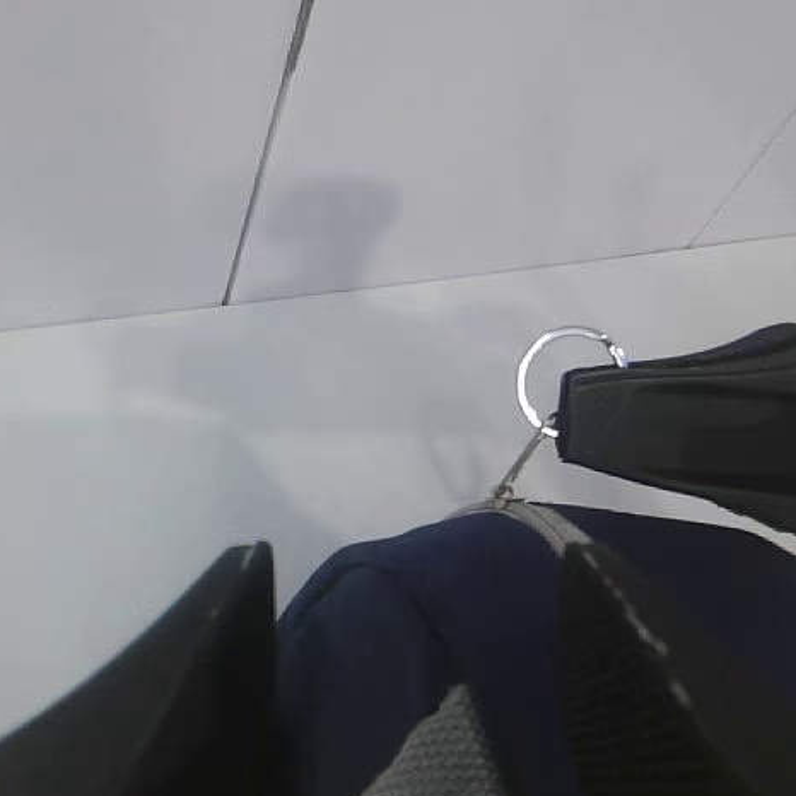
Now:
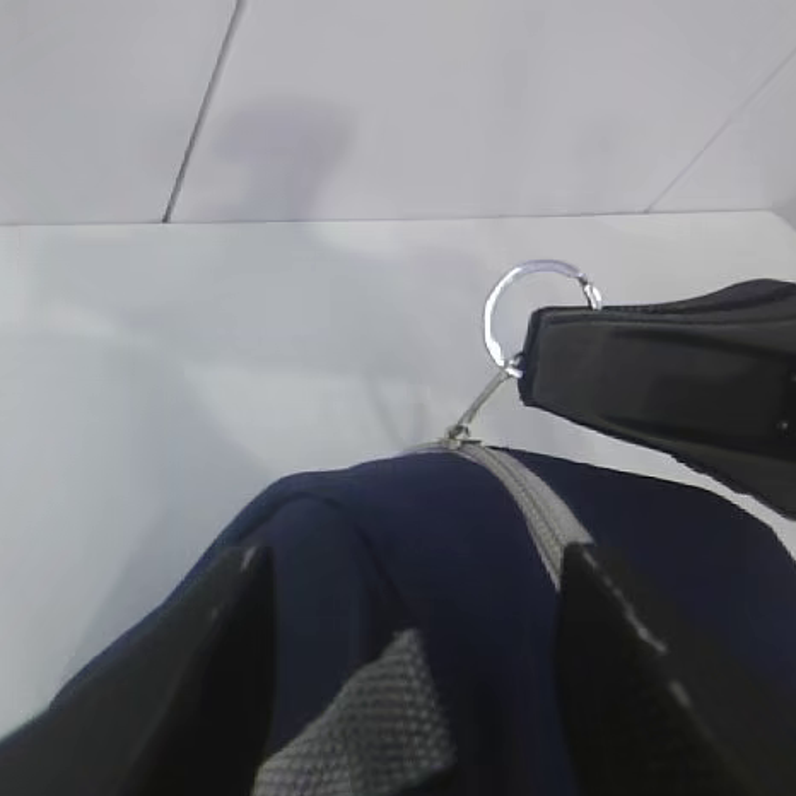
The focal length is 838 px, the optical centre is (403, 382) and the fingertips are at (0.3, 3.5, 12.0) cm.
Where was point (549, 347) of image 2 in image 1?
[580, 407]
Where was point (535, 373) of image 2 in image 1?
[569, 432]
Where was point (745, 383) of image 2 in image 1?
[773, 427]
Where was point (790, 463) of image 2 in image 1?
out of view
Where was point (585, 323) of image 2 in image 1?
[612, 382]
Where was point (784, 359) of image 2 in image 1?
out of view
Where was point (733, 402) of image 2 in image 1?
[764, 446]
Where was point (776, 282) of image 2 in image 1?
out of view
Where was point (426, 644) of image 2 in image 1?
[477, 697]
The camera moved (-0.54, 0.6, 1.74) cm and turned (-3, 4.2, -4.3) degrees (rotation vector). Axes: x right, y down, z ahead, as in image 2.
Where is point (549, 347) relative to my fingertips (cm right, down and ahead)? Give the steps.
Match in image 1: (580, 407)
Lens distortion: small
Without the rotation = (580, 407) rotated by (3, -4.2, 4.3) degrees = (516, 374)
Parallax in x = 516 - 549 = -33 px
Pixels from centre = 516 - 403 = 113 px
Depth = (focal length * move right - pixels from centre * move ahead) / parallax = (838 * (-0.54) - 113 * 1.74) / (-33) = (-452.52 - 196.62) / (-33) = -649.14 / (-33) = 19.7 cm
Right of the camera = (x - centre x) * depth / focal length = (549 - 403) * 19.7 / 838 = 3.4 cm
Down from the camera = (y - centre y) * depth / focal length = (347 - 382) * 19.7 / 838 = -0.8 cm
Offset = (right, down, depth) - fingertips = (3.4, -0.8, 19.7) - (0.3, 3.5, 12.0) = (3.1, -4.3, 7.7) cm
Would the fingertips close on that exact spot? no
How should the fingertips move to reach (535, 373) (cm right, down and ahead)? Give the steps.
Match in image 1: (569, 432)
Lens distortion: small
Without the rotation = (569, 432) rotated by (3, -4.2, 4.3) degrees = (503, 398)
Parallax in x = 503 - 535 = -32 px
Pixels from centre = 503 - 403 = 100 px
Depth = (focal length * move right - pixels from centre * move ahead) / parallax = (838 * (-0.54) - 100 * 1.74) / (-32) = (-452.52 - 174) / (-32) = -626.52 / (-32) = 19.6 cm
Right of the camera = (x - centre x) * depth / focal length = (535 - 403) * 19.6 / 838 = 3.1 cm
Down from the camera = (y - centre y) * depth / focal length = (373 - 382) * 19.6 / 838 = -0.2 cm
Offset = (right, down, depth) - fingertips = (3.1, -0.2, 19.6) - (0.3, 3.5, 12.0) = (2.8, -3.7, 7.6) cm
Would the fingertips close on that exact spot? no
